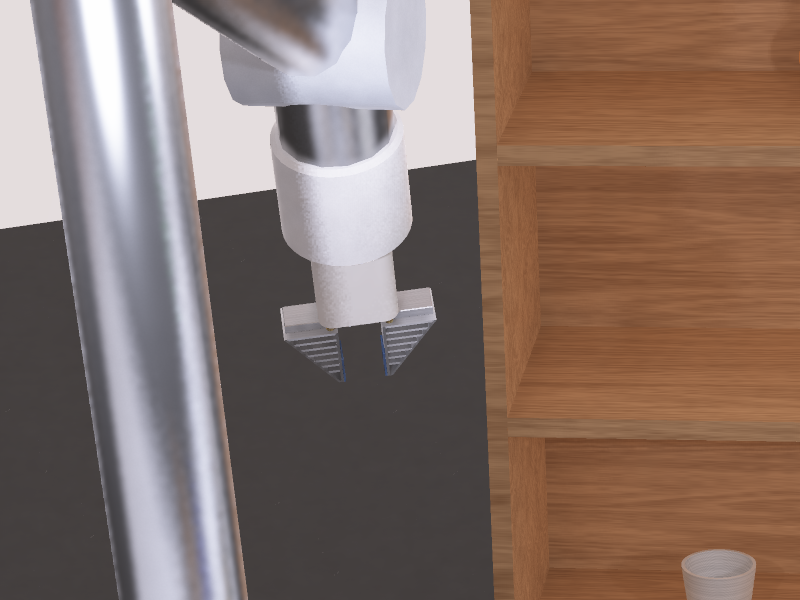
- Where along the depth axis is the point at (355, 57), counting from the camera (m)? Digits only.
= 1.73
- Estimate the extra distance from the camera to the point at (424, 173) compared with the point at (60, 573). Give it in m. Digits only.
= 1.69
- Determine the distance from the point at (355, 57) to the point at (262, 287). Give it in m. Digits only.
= 3.87
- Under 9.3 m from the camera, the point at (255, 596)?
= yes
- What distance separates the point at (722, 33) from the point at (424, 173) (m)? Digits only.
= 3.23
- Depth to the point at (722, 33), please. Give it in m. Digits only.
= 2.96
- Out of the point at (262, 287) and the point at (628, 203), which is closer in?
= point at (628, 203)
